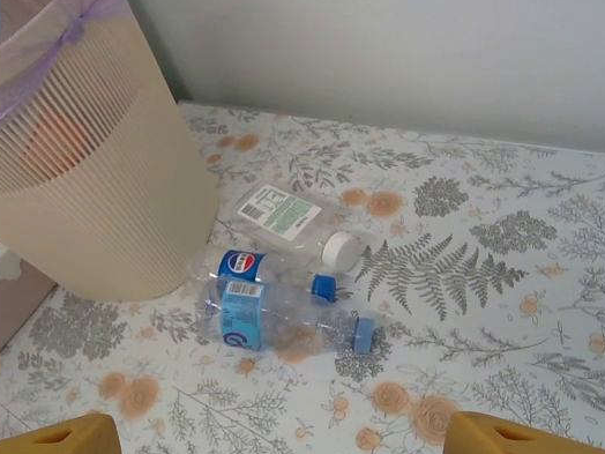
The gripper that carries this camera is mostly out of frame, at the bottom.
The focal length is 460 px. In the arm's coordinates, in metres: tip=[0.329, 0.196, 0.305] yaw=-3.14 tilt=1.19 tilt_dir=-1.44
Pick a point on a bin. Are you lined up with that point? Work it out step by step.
Bin: at (59, 191)
Where the gripper would land if it went straight down: below the image
Gap right in the image ≈ -0.237 m
Gap up in the image ≈ 0.279 m
Image right, in the arm's axes = (cos(yaw), sin(yaw)) = (cos(-3.14), sin(-3.14)) = (-1.000, -0.002)
Image up, in the arm's axes = (-sin(yaw), cos(yaw)) = (0.002, -1.000)
Move = gap right · image right + gap up · image up = -0.237 · (-1.000, -0.002) + 0.279 · (0.002, -1.000) = (0.238, -0.279) m
Goal = tip + move = (0.329, 0.196) + (0.238, -0.279) = (0.567, -0.083) m
Length of the move = √(0.238² + (-0.279)²) = 0.367 m
Lined up (within 0.02 m)? 0.367 ≥ 0.02, so no
